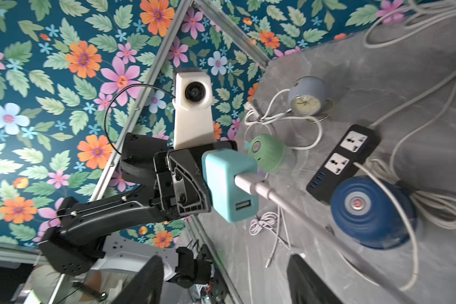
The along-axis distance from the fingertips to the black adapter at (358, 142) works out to 0.268 meters.
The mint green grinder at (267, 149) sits 0.369 meters from the gripper's fingertips.
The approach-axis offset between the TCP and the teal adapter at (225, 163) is 0.039 meters.
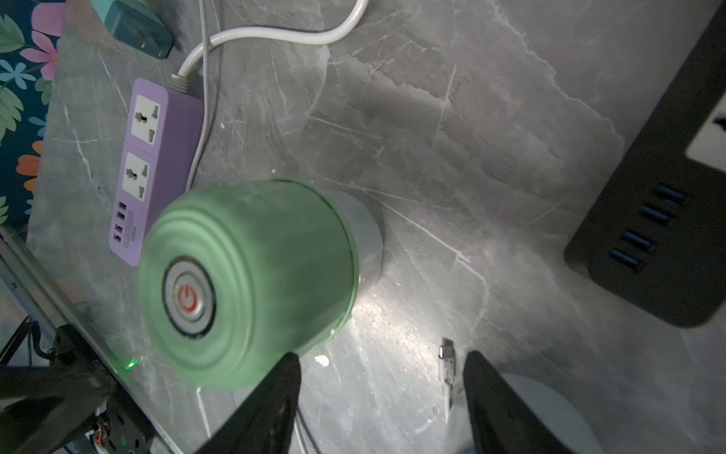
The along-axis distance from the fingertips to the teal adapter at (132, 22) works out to 0.206 meters.
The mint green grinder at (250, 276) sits 0.055 meters from the gripper's fingertips.
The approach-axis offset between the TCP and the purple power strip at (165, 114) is 0.167 meters.
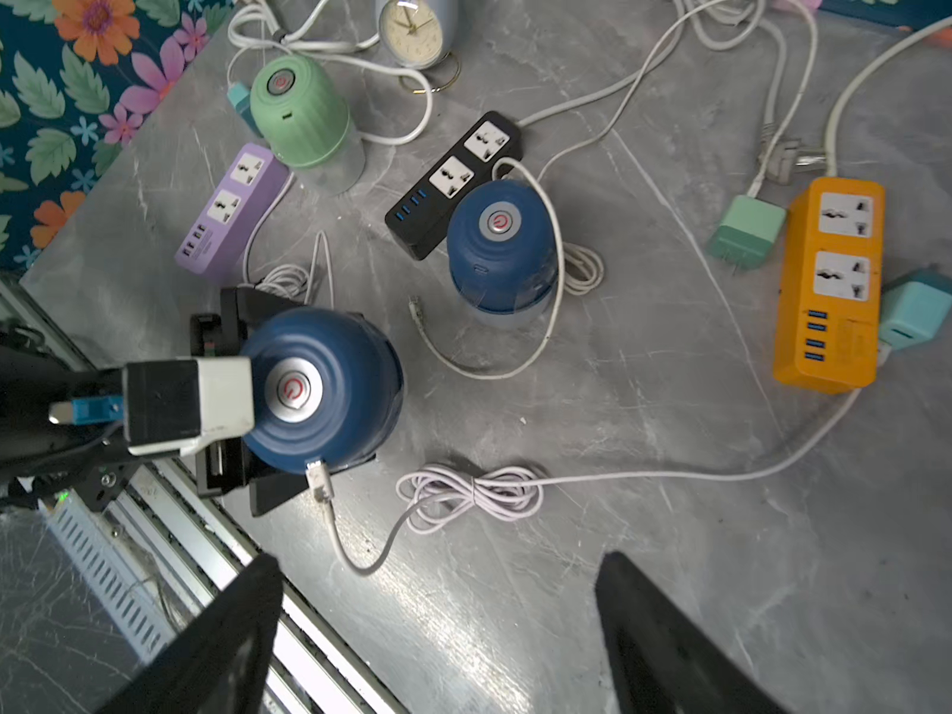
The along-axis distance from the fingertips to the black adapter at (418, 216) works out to 0.350 meters.
